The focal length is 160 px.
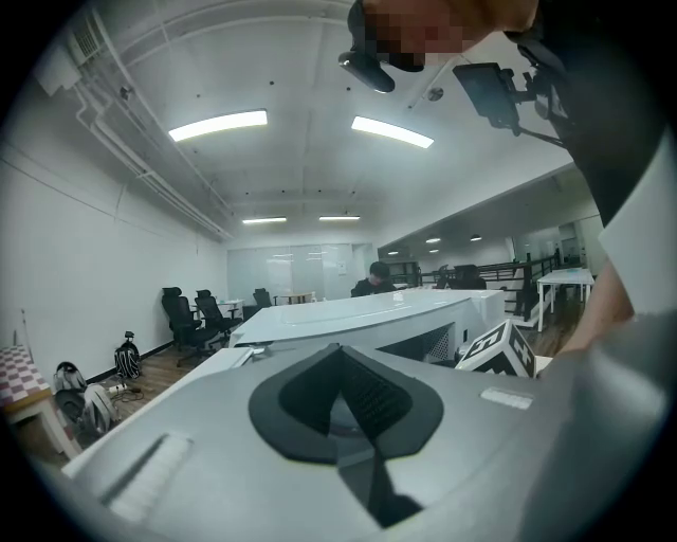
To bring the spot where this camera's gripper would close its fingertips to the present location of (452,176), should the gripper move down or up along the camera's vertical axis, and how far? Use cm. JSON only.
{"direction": "up", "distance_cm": 202.7}

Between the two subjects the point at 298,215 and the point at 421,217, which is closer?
the point at 421,217

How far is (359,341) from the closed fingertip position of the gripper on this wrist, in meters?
0.10

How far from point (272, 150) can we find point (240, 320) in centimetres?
365.3

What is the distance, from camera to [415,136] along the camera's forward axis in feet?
5.58

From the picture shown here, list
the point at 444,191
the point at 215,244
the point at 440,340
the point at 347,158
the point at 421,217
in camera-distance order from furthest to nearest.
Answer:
the point at 215,244
the point at 421,217
the point at 347,158
the point at 444,191
the point at 440,340

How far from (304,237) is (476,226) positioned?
7.04m

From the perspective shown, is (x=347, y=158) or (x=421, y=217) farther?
(x=421, y=217)

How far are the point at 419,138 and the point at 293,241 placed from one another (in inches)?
194.20

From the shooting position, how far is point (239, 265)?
17.222ft

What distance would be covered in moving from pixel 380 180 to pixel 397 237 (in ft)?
6.19

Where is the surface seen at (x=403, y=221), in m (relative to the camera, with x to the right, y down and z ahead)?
(2.019, -1.405, 4.621)

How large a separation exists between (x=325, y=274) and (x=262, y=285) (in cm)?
228.1

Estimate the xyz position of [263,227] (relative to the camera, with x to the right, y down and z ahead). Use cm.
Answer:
(-273.8, -149.5, 552.7)

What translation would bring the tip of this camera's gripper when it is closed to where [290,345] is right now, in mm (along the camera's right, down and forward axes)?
(-63, 38, 61)

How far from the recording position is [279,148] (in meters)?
2.82

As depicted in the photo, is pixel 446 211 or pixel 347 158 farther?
pixel 347 158

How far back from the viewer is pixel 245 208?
4.88 metres

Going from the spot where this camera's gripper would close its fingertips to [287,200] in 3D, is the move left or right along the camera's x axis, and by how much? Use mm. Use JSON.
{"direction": "left", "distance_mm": 1627}

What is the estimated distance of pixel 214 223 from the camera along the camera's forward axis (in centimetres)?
360.9

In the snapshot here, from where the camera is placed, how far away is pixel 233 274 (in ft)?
16.95

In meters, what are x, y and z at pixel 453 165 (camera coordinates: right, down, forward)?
(2.478, -2.190, 2.651)

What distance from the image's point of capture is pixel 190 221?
330.5 cm

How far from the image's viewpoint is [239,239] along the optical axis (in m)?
5.32

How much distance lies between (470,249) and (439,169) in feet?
18.49

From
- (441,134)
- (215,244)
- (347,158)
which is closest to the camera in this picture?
(441,134)

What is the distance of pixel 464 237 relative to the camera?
6.02m
